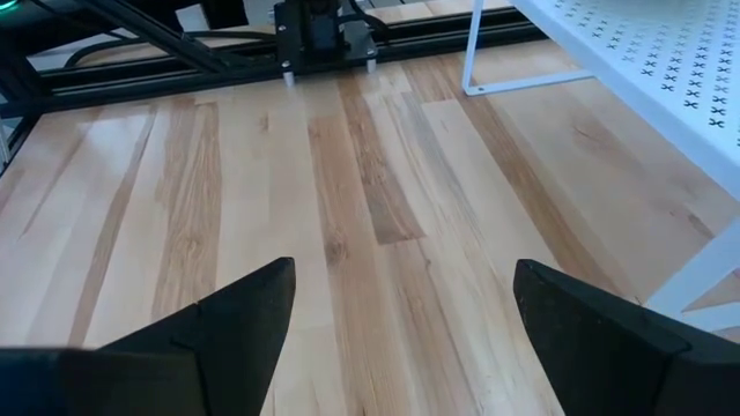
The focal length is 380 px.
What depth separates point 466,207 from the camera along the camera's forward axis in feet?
1.069

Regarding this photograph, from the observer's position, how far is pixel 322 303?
27.3 cm

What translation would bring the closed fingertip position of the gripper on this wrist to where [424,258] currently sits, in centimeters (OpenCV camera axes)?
(3.1, 2.0, 18.5)

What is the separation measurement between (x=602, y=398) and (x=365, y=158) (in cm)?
31.9

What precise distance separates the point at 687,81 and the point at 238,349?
0.250 m

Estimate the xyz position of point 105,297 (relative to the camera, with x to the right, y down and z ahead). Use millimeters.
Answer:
(-204, 68, 285)

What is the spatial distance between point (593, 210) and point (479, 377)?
18.0 cm

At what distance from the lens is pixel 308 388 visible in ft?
0.770

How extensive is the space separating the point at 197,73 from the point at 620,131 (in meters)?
0.490

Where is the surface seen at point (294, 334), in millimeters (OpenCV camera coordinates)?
(-54, 87, 259)

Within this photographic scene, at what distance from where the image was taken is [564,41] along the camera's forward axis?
0.808 ft

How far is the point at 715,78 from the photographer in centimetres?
19.9

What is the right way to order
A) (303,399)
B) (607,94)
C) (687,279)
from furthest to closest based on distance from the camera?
(607,94) > (303,399) > (687,279)

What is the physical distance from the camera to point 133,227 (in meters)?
0.331

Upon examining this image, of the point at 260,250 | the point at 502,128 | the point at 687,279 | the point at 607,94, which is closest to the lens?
the point at 687,279

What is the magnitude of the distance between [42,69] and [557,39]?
2.051ft

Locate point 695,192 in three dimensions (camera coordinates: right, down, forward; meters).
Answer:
(0.283, -0.014, 0.324)

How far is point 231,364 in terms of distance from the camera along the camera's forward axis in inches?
2.72

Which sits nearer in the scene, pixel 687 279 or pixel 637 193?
pixel 687 279

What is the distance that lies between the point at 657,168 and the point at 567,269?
159mm

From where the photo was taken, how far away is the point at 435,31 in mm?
521

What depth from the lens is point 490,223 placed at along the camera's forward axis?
12.33 inches

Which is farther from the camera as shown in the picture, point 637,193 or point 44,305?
point 637,193

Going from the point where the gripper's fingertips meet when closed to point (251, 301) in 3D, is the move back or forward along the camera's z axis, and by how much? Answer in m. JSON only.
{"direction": "back", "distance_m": 0.033}

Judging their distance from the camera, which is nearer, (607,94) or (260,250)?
(260,250)

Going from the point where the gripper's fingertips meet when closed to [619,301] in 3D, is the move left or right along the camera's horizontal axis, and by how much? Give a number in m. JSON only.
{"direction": "right", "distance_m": 0.041}

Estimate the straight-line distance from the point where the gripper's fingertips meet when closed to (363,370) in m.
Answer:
0.158
